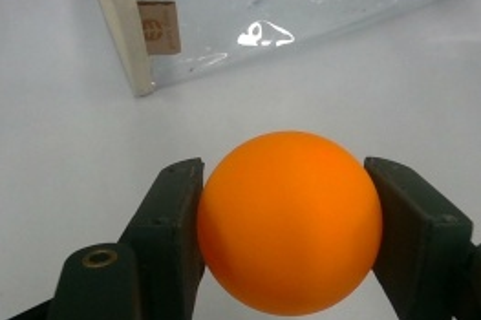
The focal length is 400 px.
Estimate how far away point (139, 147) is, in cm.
22.2
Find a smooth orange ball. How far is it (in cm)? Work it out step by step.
Pixel: (289, 214)
Endpoints: (198, 223), (381, 223)
Apparent span = 381 - 198 = 183 px
Actual span ≈ 4.1 cm
Depth = focal length · actual span / apparent span = 400 · 4.1 / 183 = 9.0 cm
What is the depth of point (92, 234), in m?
0.208
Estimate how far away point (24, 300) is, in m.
0.199
